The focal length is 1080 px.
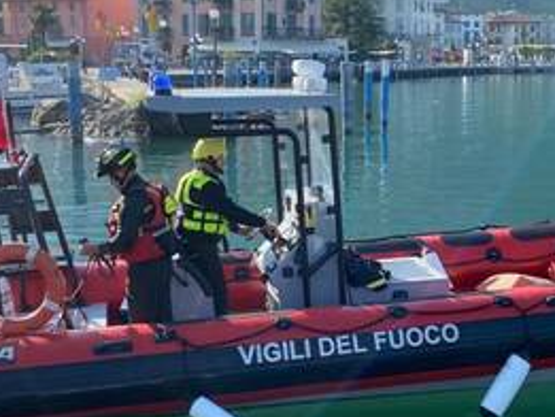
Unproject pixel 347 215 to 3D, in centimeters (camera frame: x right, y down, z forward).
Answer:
(106, 11, 1623)

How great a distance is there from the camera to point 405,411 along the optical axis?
319 inches

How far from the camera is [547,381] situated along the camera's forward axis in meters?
7.95

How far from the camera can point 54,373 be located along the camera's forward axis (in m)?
7.16

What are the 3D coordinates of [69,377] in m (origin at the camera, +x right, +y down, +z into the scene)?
(-1.36, 1.10, 7.15)

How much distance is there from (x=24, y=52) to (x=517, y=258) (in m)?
60.9

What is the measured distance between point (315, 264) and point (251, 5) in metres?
67.5

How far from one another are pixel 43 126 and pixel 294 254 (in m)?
28.4

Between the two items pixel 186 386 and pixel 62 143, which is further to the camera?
pixel 62 143

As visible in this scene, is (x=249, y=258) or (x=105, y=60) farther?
(x=105, y=60)

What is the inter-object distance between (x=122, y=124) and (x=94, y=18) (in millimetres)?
45993

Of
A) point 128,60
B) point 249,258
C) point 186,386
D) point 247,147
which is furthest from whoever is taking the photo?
point 128,60

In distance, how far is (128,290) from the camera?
25.3ft

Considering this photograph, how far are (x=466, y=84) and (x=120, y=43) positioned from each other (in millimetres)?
23562

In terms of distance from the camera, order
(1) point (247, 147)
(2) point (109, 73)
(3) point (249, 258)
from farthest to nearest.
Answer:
(2) point (109, 73)
(1) point (247, 147)
(3) point (249, 258)

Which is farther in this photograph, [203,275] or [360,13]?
[360,13]

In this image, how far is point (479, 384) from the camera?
25.2ft

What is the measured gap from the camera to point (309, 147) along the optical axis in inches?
318

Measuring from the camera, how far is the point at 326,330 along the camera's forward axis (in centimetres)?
734

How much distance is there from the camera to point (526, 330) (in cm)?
752

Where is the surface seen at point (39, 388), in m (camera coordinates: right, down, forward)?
(-1.54, 1.17, 7.12)

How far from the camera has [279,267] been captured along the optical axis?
26.2ft

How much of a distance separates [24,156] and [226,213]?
64.7 inches
